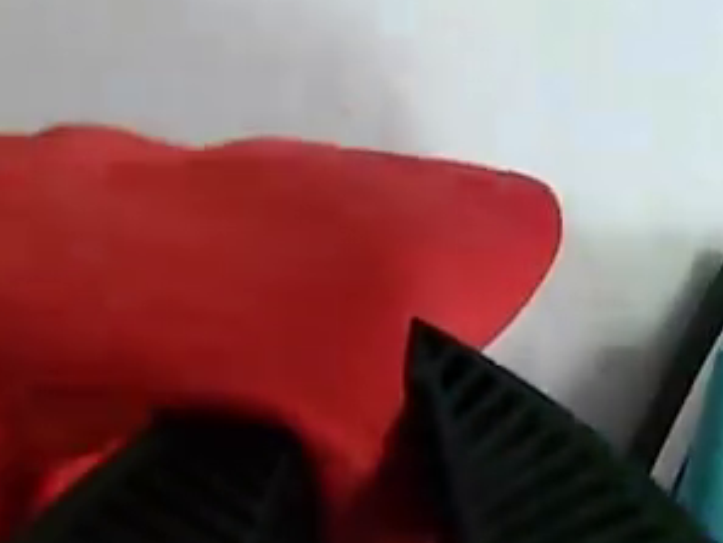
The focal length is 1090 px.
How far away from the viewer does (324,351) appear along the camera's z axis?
0.424 ft

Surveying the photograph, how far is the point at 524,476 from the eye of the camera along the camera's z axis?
108mm

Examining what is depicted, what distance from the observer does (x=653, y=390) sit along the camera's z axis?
0.26 m

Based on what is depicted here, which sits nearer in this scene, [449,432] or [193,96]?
[449,432]

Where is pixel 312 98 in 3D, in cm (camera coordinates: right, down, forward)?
(-1.1, -4.0, 25.1)

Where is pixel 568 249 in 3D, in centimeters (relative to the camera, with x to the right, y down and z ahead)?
(4.9, -0.5, 25.6)

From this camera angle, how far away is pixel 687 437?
0.24 meters

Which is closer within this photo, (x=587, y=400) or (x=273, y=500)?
(x=273, y=500)

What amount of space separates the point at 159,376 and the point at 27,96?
5.25 inches

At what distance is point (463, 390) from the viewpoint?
0.410 ft

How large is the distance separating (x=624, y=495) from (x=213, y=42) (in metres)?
0.17

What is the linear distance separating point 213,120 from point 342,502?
0.451ft

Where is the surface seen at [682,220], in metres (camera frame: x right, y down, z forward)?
(0.078, -0.012, 0.262)

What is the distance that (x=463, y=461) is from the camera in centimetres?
11.0

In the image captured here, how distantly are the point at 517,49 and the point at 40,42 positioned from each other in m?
0.11

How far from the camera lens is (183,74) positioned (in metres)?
0.25

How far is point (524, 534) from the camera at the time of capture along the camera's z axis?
0.324 feet

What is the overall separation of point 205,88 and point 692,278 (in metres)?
0.12

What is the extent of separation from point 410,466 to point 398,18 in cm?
15.2

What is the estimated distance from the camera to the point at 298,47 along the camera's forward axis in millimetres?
252
